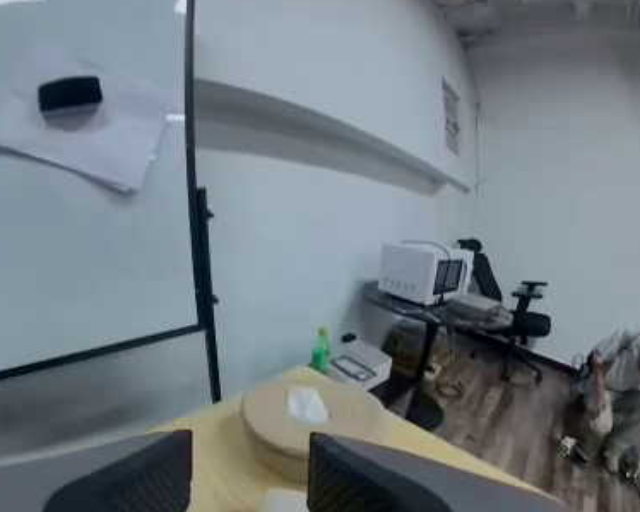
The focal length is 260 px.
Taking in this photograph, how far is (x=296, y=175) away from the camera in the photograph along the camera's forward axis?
1143 mm

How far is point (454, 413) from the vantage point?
1.498m

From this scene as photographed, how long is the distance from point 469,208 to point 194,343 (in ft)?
9.115

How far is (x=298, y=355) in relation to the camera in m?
1.273

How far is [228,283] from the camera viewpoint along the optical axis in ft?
3.086

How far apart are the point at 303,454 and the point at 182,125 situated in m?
0.630

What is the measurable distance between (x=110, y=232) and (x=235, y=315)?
2.149ft

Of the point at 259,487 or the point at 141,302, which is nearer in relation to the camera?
the point at 259,487

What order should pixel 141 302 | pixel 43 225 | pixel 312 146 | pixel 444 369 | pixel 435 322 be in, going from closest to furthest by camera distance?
pixel 43 225
pixel 141 302
pixel 435 322
pixel 312 146
pixel 444 369

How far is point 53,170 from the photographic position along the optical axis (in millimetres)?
309

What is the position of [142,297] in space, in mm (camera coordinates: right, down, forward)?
(-364, 73, 452)

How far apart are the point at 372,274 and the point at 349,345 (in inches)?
24.41

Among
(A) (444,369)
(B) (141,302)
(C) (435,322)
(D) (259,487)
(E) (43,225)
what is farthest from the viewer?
(A) (444,369)

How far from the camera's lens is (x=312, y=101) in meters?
0.946

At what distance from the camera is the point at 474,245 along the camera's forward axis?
8.165 feet

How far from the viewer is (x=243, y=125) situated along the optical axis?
931 millimetres

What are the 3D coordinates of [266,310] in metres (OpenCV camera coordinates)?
(-0.229, 0.234, 1.087)

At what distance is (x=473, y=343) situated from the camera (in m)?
2.499

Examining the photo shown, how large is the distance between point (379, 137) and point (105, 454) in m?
1.430

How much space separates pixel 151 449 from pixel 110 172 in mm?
515

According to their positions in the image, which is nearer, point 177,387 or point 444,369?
point 177,387

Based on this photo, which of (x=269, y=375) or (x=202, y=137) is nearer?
(x=202, y=137)

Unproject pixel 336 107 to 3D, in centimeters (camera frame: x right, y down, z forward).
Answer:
(8.4, -60.2, 104.3)
